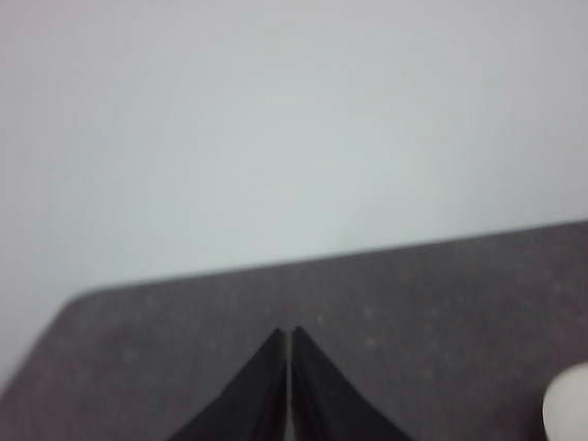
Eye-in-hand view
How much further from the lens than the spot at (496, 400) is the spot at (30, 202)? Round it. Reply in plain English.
The additional distance from the camera to the spot at (30, 202), beyond the spot at (496, 400), is 24cm.
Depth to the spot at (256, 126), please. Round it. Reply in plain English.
In this image, the depth of the spot at (256, 126) is roughly 70cm.
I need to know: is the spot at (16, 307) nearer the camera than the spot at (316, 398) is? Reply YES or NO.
NO
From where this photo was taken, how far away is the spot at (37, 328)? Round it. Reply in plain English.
Looking through the camera, the spot at (37, 328) is about 75cm away.
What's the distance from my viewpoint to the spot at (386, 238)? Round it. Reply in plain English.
Looking through the camera, the spot at (386, 238) is about 79cm away.
